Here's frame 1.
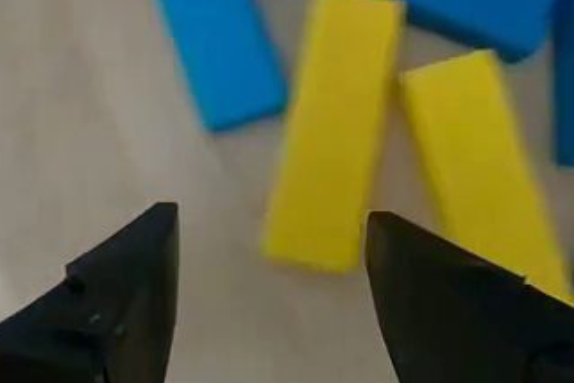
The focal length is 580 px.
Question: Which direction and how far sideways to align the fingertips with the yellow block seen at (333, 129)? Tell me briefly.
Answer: I'd say 16 millimeters right.

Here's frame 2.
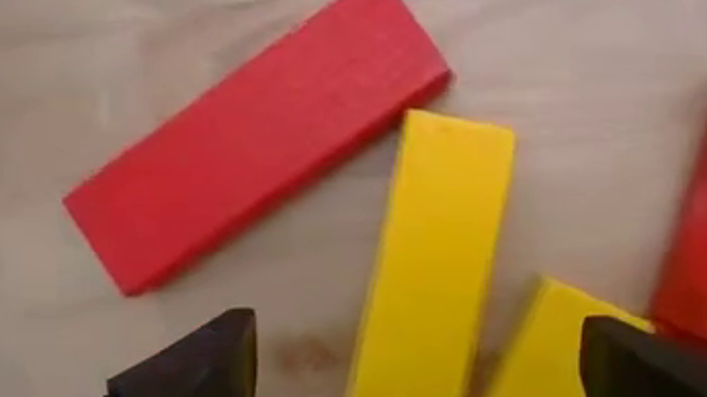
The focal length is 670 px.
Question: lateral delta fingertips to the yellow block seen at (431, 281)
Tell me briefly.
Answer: Best guess: 5 millimeters right.

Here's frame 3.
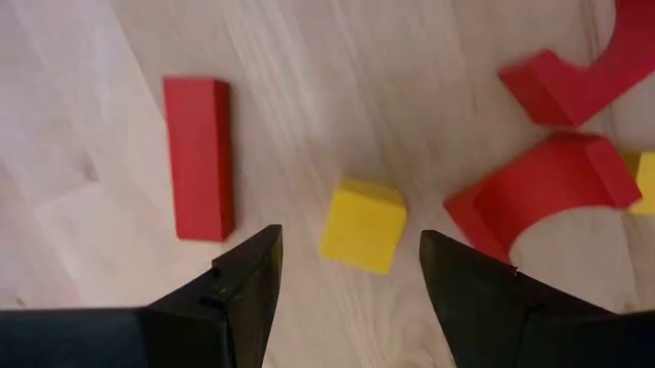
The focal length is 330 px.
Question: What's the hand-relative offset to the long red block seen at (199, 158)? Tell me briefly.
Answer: 69 millimeters left, 17 millimeters up and 47 millimeters forward, gripper frame.

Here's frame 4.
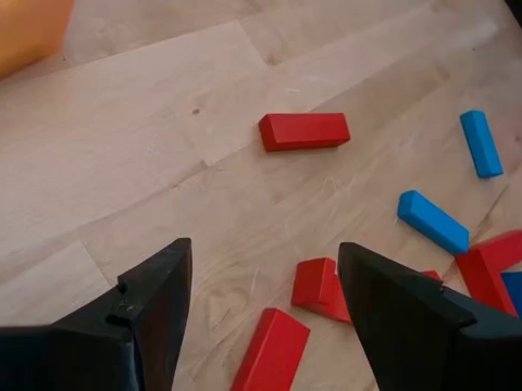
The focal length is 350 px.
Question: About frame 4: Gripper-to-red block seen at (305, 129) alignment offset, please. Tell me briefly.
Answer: Shift 42 millimeters right and 13 millimeters up.

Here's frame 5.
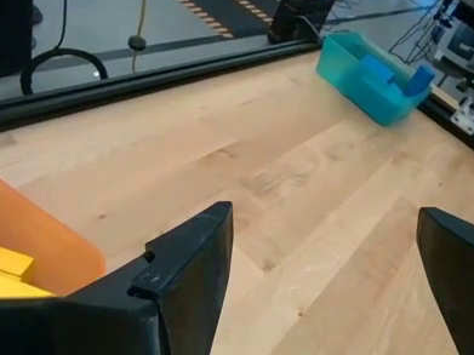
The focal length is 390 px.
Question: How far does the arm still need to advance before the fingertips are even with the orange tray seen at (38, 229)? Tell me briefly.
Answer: 132 millimeters more.

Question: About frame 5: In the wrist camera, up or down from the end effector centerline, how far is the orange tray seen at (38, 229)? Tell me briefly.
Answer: Should be 78 millimeters down.

